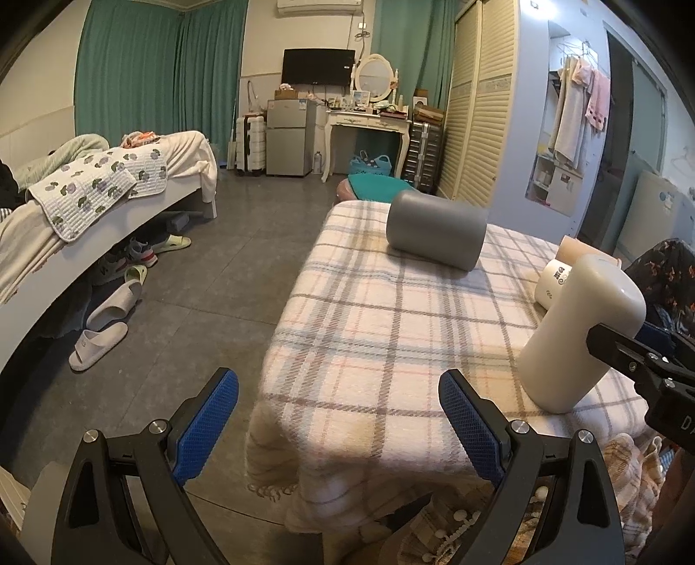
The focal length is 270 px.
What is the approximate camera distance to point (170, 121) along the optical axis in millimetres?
2294

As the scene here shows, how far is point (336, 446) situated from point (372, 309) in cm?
11.5

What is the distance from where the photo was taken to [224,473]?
49.0 cm

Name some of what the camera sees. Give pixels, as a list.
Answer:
- bed (87,217)

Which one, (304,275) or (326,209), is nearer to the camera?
(304,275)

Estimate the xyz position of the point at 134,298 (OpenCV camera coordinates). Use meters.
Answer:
(-0.803, 0.004, 0.835)

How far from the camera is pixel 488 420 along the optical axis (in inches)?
2.78

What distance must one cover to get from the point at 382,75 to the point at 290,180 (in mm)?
1434

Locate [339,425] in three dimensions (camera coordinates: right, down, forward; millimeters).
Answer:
(1, 69, 134)

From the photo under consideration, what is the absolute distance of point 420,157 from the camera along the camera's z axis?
2.073m

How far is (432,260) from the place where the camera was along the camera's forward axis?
0.286 m

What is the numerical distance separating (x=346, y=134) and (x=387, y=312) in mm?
2629

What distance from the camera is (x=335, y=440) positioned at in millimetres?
127

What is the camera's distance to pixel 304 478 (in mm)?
137

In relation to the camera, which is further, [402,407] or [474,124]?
[474,124]

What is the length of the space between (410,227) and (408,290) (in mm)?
69

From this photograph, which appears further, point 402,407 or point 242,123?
point 242,123

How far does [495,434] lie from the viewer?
0.063 meters
